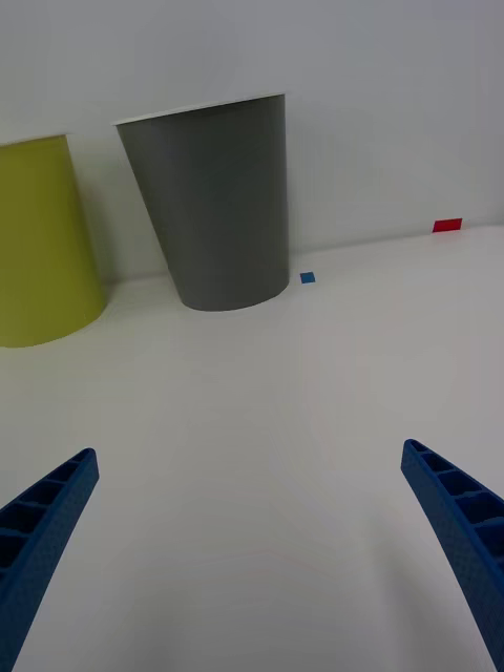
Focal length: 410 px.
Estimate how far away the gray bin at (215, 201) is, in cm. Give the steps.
Real size ≈ 23.0 cm
Edge pixels: (199, 107), (232, 310)
Apparent size = √((232 - 199)² + (310 - 107)²) = 206 px
Distance = focal length × real size / apparent size = 410 × 23.0 / 206 = 45.8 cm
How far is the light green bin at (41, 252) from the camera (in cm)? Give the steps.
Real size ≈ 24.2 cm
Edge pixels: (53, 137), (53, 340)
Apparent size = 340 - 137 = 203 px
Distance = focal length × real size / apparent size = 410 × 24.2 / 203 = 48.9 cm
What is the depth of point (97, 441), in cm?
34.2
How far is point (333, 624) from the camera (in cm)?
19.8
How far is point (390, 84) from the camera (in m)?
0.55
